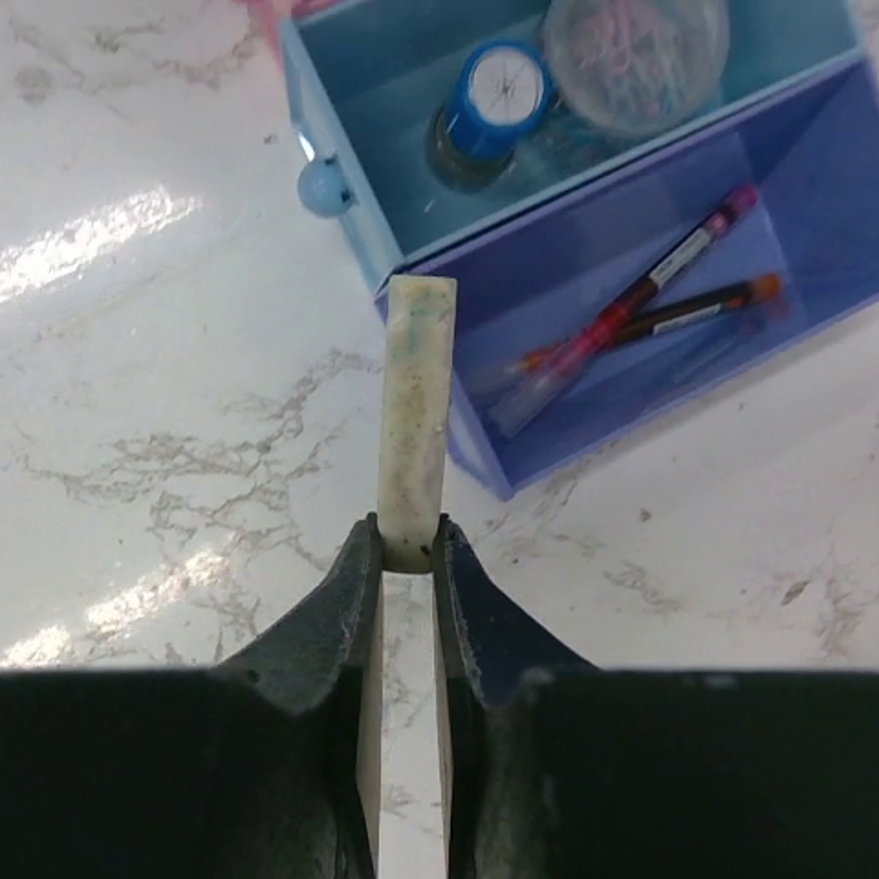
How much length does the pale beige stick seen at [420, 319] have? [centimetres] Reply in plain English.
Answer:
The longest side of the pale beige stick seen at [420, 319] is approximately 5.5 cm.
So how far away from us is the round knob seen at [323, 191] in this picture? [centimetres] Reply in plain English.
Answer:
The camera sees the round knob seen at [323, 191] at a depth of 23.4 cm.
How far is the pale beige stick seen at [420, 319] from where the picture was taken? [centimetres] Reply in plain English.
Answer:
The range from the camera to the pale beige stick seen at [420, 319] is 13.0 cm.
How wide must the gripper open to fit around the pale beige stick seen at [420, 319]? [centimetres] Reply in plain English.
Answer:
A gripper closing on the pale beige stick seen at [420, 319] needs an opening of about 1.1 cm.
